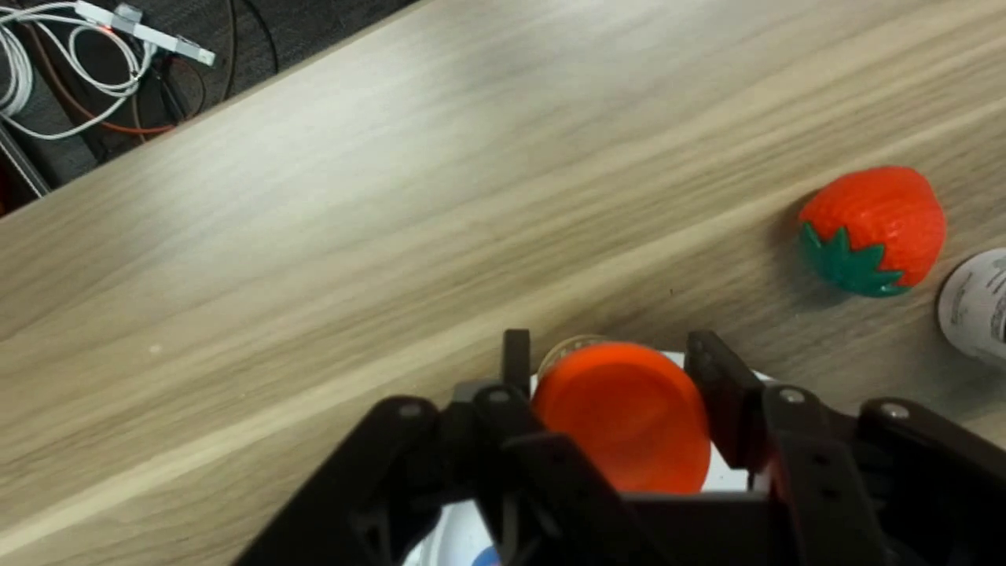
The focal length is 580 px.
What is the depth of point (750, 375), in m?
0.13
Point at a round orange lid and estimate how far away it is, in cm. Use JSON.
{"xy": [625, 424], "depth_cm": 15.3}
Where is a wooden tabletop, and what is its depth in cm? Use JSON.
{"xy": [315, 259], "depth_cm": 23.7}
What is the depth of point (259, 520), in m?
0.26
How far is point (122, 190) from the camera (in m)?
0.23
